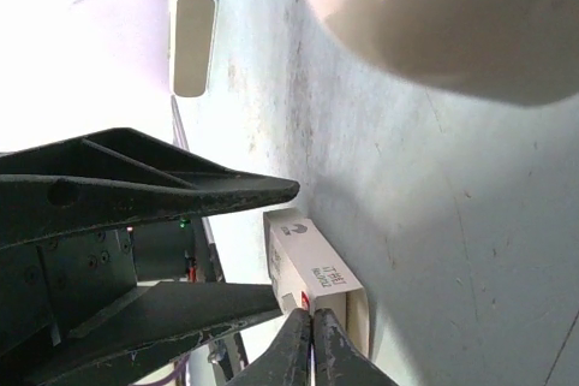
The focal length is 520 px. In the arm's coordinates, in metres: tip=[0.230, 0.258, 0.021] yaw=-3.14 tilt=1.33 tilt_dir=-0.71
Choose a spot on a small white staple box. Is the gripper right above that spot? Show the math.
Small white staple box: at (317, 284)
Going straight down, the gripper lands at: (360, 311)
Offset right in the picture ≈ -0.005 m
Offset up in the picture ≈ 0.009 m
Picture right, in the arm's axes = (cos(yaw), sin(yaw)) = (cos(-3.14), sin(-3.14)) = (-1.000, -0.002)
Picture up, in the arm's axes = (-sin(yaw), cos(yaw)) = (0.002, -1.000)
Move = offset right × picture right + offset up × picture up = -0.005 × (-1.000, -0.002) + 0.009 × (0.002, -1.000) = (0.005, -0.009) m
New position = tip + move = (0.230, 0.258) + (0.005, -0.009) = (0.235, 0.249) m
Distance to move = √(0.005² + (-0.009)²) = 0.010 m
Lined up (within 0.02 m)? 0.010 < 0.02, so yes
